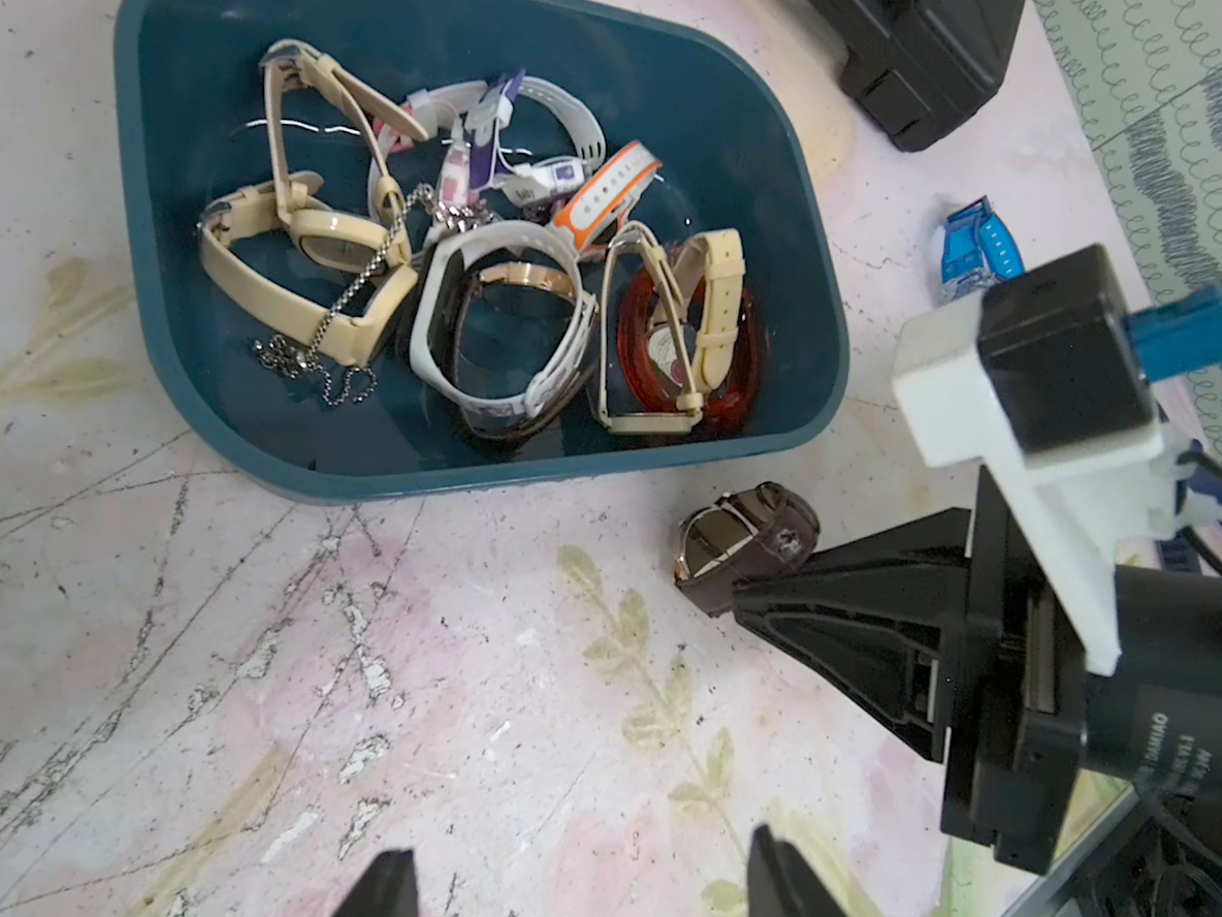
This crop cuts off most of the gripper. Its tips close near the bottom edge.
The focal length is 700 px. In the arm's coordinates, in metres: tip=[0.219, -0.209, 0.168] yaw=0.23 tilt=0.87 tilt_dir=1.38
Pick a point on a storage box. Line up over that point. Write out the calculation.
Storage box: at (147, 213)
Going straight down, the gripper lands at: (379, 791)
Offset right in the image ≈ -0.081 m
Offset up in the image ≈ 0.133 m
Image right, in the arm's axes = (cos(yaw), sin(yaw)) = (cos(0.23), sin(0.23)) = (0.974, 0.228)
Image up, in the arm's axes = (-sin(yaw), cos(yaw)) = (-0.228, 0.974)
Move = offset right × image right + offset up × image up = -0.081 × (0.974, 0.228) + 0.133 × (-0.228, 0.974) = (-0.109, 0.111) m
New position = tip + move = (0.219, -0.209) + (-0.109, 0.111) = (0.110, -0.098) m
Length of the move = √((-0.109)² + 0.111²) = 0.156 m
Lined up before moving (within 0.02 m)? 0.156 ≥ 0.02, so no
